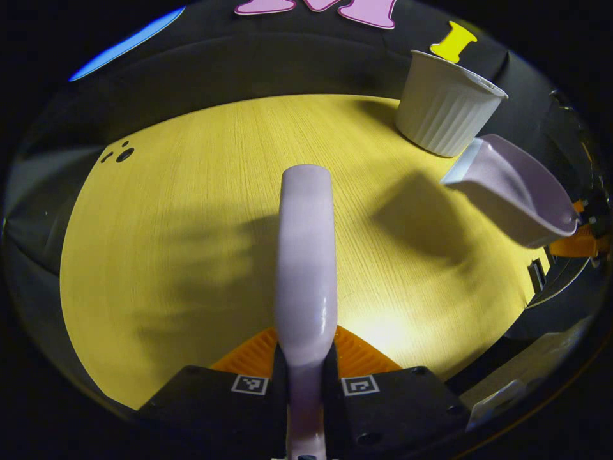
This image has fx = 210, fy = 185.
**Which is nearer to us in this shot, the spot at (294, 328) or the spot at (207, 164)?**
spot at (294, 328)

**From this vantage point, how far off is the spot at (294, 378)? (in centimetres)**
9.0

**So how far away from us is the spot at (372, 190) in this picture? (in centimetres)**
28.9

**depth from camera for the spot at (388, 133)
(in centimetres)**
37.6

**How far into the scene is the spot at (161, 173), counting from the camera? (in centimetres)**
28.1

